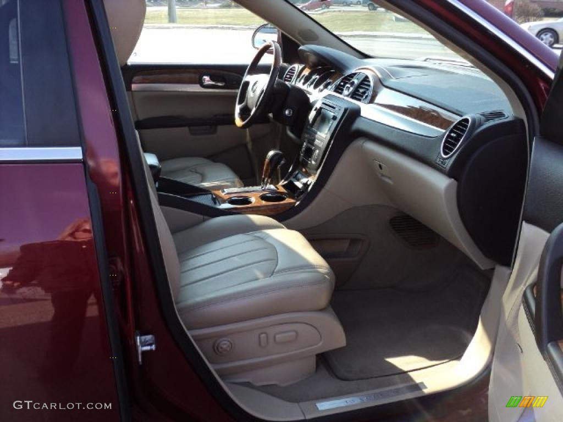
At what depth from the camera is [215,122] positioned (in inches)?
149

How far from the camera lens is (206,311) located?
1.68m

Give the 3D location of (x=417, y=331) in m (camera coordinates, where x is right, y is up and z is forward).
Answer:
(0.54, -0.48, 2.34)

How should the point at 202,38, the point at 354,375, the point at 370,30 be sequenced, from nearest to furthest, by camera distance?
the point at 354,375, the point at 370,30, the point at 202,38

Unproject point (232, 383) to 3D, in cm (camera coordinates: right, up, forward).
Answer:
(-15, -52, 178)

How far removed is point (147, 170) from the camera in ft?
5.31

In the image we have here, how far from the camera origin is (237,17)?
4.48 meters

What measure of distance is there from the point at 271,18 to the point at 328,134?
890 mm

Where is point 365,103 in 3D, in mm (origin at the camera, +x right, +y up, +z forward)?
(363, 467, 2557)

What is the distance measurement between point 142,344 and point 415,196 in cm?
118

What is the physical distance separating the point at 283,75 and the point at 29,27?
244cm

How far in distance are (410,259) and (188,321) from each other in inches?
50.5

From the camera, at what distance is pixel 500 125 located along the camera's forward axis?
1.75m

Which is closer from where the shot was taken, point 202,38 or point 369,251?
point 369,251

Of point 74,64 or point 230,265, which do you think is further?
point 230,265

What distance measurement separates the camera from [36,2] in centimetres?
119

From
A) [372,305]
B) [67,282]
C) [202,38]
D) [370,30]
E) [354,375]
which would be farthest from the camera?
[202,38]

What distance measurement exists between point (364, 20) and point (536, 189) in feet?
6.01

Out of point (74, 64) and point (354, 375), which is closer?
point (74, 64)

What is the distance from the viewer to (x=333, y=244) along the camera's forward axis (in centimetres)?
267

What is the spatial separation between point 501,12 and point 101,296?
124 cm

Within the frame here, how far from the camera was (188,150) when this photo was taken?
12.4ft

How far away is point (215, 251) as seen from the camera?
6.65 ft
